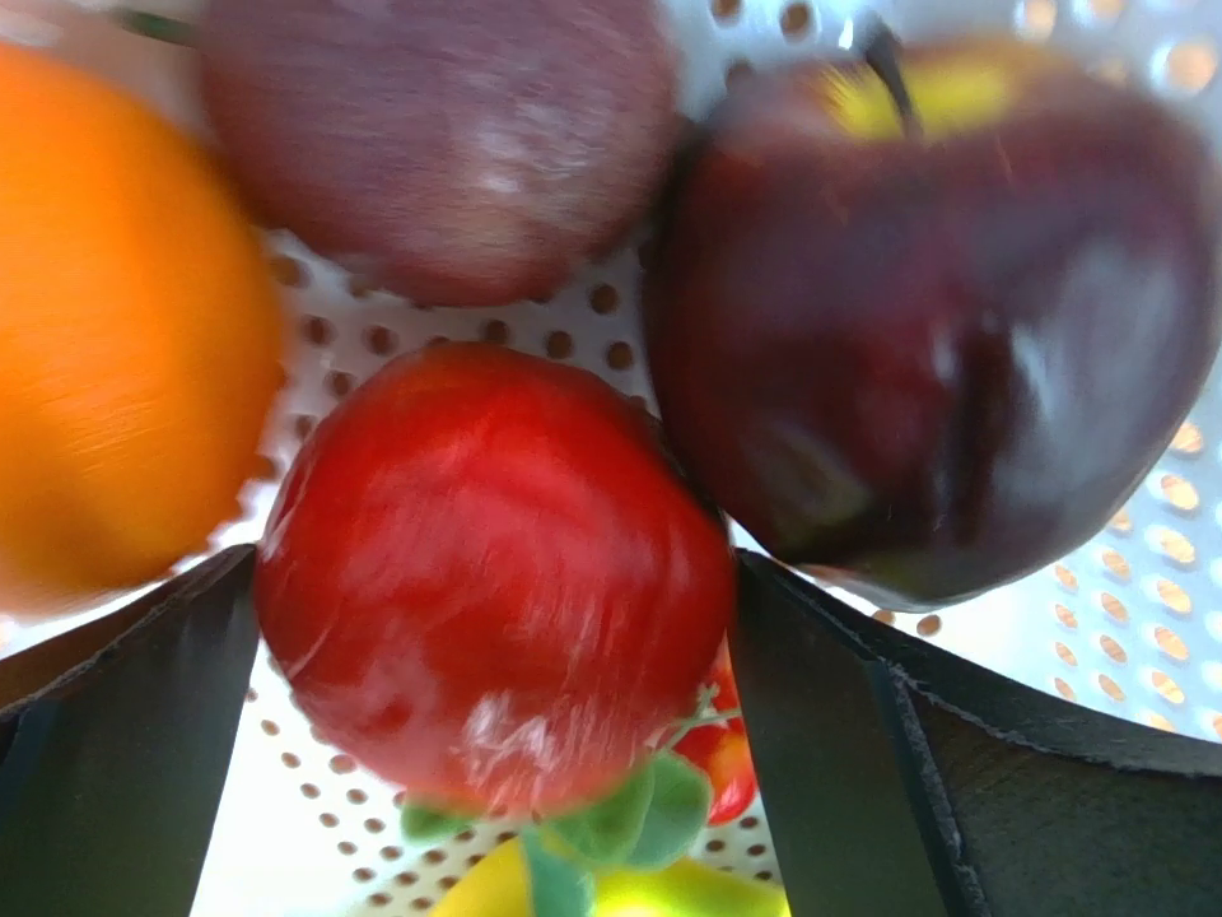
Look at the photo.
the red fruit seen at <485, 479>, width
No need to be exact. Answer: 72 millimeters
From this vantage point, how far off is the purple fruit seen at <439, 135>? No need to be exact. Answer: 94 millimeters
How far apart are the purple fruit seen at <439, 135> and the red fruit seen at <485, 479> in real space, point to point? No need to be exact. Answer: 44 millimeters
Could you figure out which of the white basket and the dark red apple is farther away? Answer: the white basket
